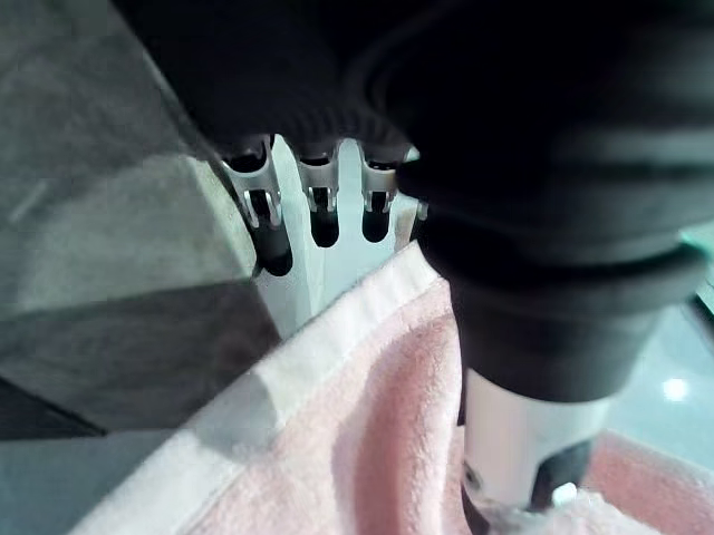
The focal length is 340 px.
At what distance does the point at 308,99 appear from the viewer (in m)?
0.075

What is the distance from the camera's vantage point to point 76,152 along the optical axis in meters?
0.080

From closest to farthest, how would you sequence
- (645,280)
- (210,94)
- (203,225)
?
(645,280), (210,94), (203,225)

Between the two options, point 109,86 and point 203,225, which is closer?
point 109,86

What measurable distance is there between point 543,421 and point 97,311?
0.491 ft

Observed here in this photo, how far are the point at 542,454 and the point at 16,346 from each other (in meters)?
0.186

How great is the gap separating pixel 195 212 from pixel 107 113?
0.031 meters

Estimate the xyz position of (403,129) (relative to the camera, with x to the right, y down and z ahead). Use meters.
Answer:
(0.008, -0.031, 0.070)

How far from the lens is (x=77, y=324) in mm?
130

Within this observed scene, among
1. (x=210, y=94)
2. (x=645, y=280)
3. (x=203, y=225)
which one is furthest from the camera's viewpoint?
(x=203, y=225)

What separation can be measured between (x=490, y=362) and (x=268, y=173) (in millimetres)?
79

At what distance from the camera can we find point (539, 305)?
6.2 centimetres

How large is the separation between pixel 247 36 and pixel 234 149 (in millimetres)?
29

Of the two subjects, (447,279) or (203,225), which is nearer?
(447,279)

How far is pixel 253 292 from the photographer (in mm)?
136

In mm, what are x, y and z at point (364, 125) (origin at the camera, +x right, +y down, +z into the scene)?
(-1, -36, 80)

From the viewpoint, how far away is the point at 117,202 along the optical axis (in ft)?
0.301

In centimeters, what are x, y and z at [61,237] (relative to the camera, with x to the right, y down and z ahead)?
(-8.8, -1.2, 9.8)

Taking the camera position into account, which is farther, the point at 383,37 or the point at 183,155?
the point at 183,155

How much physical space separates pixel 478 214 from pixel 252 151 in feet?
0.208

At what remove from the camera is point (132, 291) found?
120mm

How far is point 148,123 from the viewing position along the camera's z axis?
76 millimetres

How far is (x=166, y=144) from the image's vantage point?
0.080m
